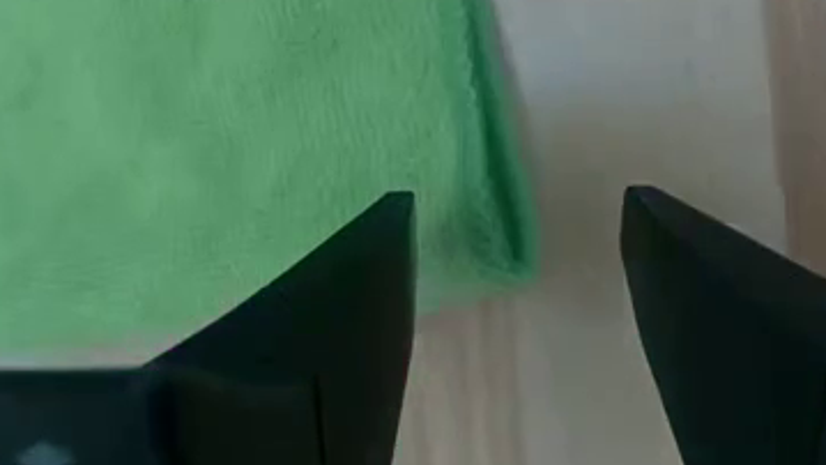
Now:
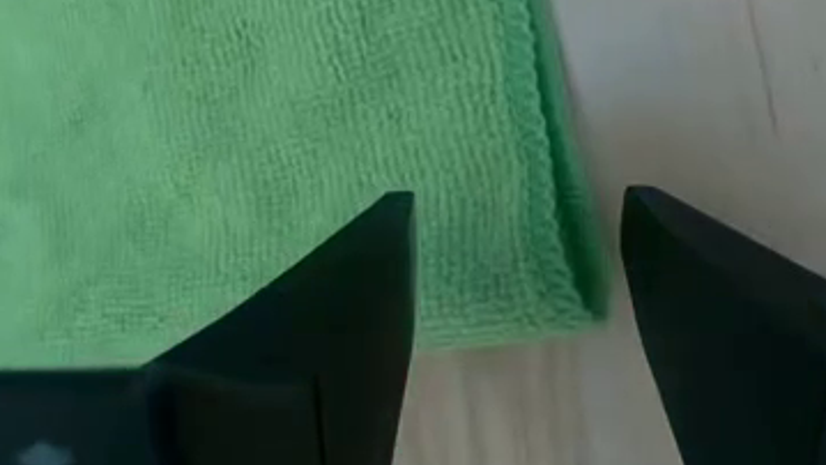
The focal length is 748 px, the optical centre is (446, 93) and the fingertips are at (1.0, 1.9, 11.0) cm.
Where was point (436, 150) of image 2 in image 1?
[375, 118]
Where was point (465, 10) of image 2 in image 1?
out of view
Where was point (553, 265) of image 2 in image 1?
[485, 219]
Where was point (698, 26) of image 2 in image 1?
[624, 2]
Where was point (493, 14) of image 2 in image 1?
out of view
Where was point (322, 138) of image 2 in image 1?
[266, 109]
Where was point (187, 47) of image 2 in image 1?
[132, 21]
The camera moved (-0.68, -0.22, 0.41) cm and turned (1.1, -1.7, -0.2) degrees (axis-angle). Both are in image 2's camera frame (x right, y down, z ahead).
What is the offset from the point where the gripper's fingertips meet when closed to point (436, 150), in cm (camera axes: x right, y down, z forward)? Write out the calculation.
In image 1: (375, 118)
Lens distortion: small
Without the rotation = (375, 118) rotated by (-1.1, 1.7, 0.2) degrees = (397, 132)
Parallax in x = 397 − 436 = -39 px
Pixels from centre = 397 − 446 = -49 px
Depth = (focal length × move right − pixels from centre × move ahead) ÷ parallax = (748 × (-0.68) − (-49) × 0.41) ÷ (-39) = (-508.64 − (-20.09)) ÷ (-39) = -488.55 ÷ (-39) = 12.5 cm
Right of the camera = (x − centre x) × depth ÷ focal length = (436 − 446) × 12.5 ÷ 748 = -0.2 cm
Down from the camera = (y − centre y) × depth ÷ focal length = (150 − 93) × 12.5 ÷ 748 = 1.0 cm
Offset = (right, down, depth) − fingertips = (-0.2, 1.0, 12.5) − (1.0, 1.9, 11.0) = (-1.2, -0.9, 1.5) cm
Between the fingers? no
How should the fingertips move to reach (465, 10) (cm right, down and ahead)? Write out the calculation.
In image 1: out of view, so can't triangulate
Estimated depth ≈ 12.6 cm
Right of the camera = (x − centre x) × depth ÷ focal length = (465 − 446) × 12.6 ÷ 748 = 0.3 cm
Down from the camera = (y − centre y) × depth ÷ focal length = (10 − 93) × 12.6 ÷ 748 = -1.4 cm
Offset = (right, down, depth) − fingertips = (0.3, -1.4, 12.6) − (1.0, 1.9, 11.0) = (-0.7, -3.3, 1.6) cm
Between the fingers? no
